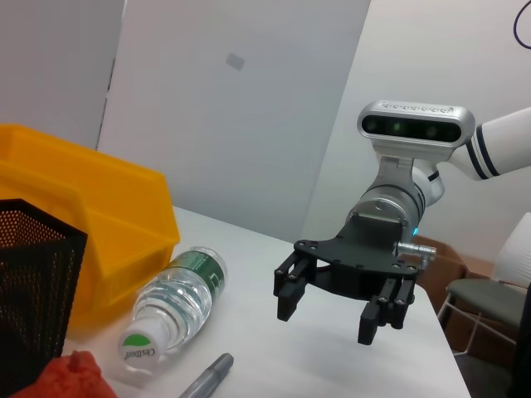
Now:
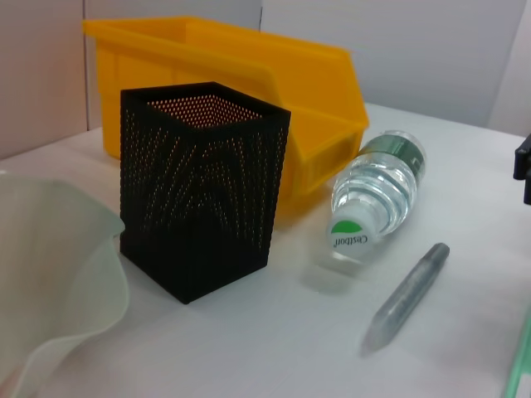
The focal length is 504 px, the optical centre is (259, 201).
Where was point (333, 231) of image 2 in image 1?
[124, 344]
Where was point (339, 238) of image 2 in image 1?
[130, 351]
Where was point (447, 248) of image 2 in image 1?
[232, 358]
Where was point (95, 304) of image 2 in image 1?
out of view
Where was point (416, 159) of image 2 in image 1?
[215, 275]
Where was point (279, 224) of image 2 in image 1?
[77, 335]
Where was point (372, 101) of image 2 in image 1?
[201, 210]
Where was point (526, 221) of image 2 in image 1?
[307, 332]
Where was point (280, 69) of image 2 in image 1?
[102, 183]
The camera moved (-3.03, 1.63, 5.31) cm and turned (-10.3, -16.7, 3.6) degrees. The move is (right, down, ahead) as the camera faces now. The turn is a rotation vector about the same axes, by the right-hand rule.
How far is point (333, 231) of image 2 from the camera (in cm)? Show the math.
Match in image 1: (124, 344)
Lens distortion: small
With the camera's turn undone = (124, 344) rotated by (10.3, 16.7, -3.6) degrees = (282, 250)
Shift in x = 282 - 333 = -51 px
Pixels from centre = 282 - 259 = 23 px
Depth = (focal length * move right - pixels from centre * move ahead) / shift = (504 * (-3.03) - 23 * 5.31) / (-51) = (-1527.12 - 122.13) / (-51) = -1649.25 / (-51) = 32.3 cm
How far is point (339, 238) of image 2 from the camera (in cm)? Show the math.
Match in image 1: (130, 351)
Lens distortion: small
With the camera's turn undone = (130, 351) rotated by (10.3, 16.7, -3.6) degrees = (288, 256)
Shift in x = 288 - 339 = -51 px
Pixels from centre = 288 - 259 = 29 px
Depth = (focal length * move right - pixels from centre * move ahead) / shift = (504 * (-3.03) - 29 * 5.31) / (-51) = (-1527.12 - 153.99) / (-51) = -1681.11 / (-51) = 33.0 cm
